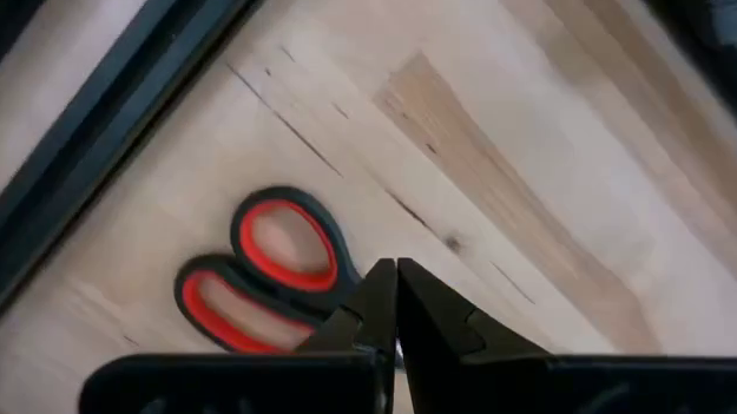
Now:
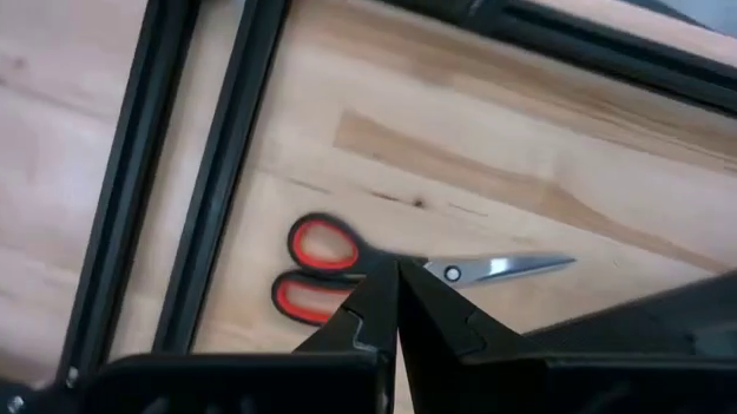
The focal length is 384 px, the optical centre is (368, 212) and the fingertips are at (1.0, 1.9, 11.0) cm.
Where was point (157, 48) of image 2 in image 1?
out of view
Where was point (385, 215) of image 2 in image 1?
[396, 234]
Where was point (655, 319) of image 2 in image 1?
out of view
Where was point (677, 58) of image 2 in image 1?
out of view
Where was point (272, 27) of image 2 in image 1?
out of view
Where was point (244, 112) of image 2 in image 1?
out of view
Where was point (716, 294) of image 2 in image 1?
out of view
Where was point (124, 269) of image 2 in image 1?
out of view
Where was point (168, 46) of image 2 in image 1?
out of view
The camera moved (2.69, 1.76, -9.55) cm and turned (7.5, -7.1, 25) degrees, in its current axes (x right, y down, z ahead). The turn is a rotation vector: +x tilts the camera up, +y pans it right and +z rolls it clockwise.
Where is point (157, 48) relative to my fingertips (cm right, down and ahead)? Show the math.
Same point in image 1: out of view, so can't triangulate
Estimated depth ≈ 22.5 cm
Right of the camera ≈ -12.5 cm
Down from the camera ≈ -9.7 cm
From the fingertips = (right, down, depth) - fingertips = (-12.5, -9.7, 22.5) - (1.0, 1.9, 11.0) = (-13.5, -11.6, 11.5) cm
Between the fingers? no
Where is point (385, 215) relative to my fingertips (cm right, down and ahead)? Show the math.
Same point in image 1: (396, 234)
Lens distortion: small
Corrected for the turn = (396, 234) rotated by (-7.5, 7.1, -25) degrees = (462, 259)
Disparity in x = 462 - 385 = 77 px
Pixels from centre = 462 - 368 = 94 px
Depth = (focal length · move right - pixels from centre · move ahead) / disparity = (384 · 2.69 - 94 · (-9.55)) / 77 = (1032.96 - (-897.7)) / 77 = 1930.66 / 77 = 25.1 cm
Right of the camera = (x - centre x) · depth / focal length = (385 - 368) · 25.1 / 384 = 1.1 cm
Down from the camera = (y - centre y) · depth / focal length = (215 - 212) · 25.1 / 384 = 0.2 cm
From the fingertips = (right, down, depth) - fingertips = (1.1, 0.2, 25.1) - (1.0, 1.9, 11.0) = (0.1, -1.7, 14.1) cm
Between the fingers? no
